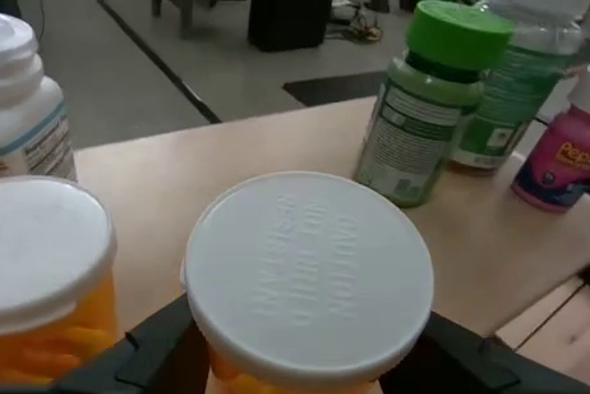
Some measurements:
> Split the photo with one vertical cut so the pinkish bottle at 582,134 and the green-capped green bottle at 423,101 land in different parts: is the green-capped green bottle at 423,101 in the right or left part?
Left
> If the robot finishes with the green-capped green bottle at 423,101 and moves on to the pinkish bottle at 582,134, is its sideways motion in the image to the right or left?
Right
